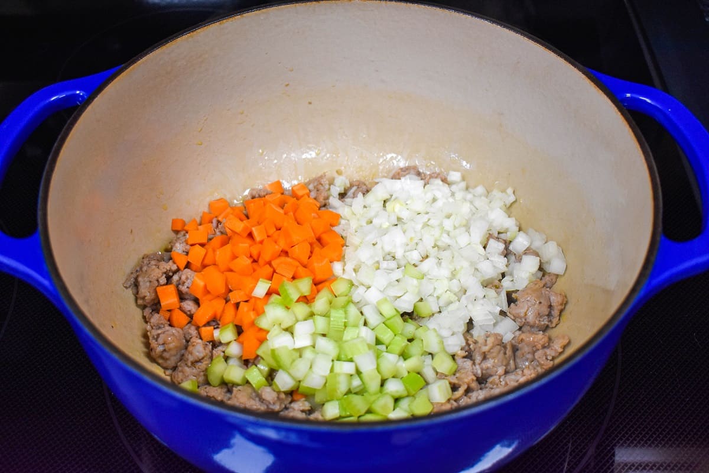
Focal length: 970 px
[request] how long the food in pot is (centimetres)? Tell me briefly.
[reply] 21.0 cm end to end.
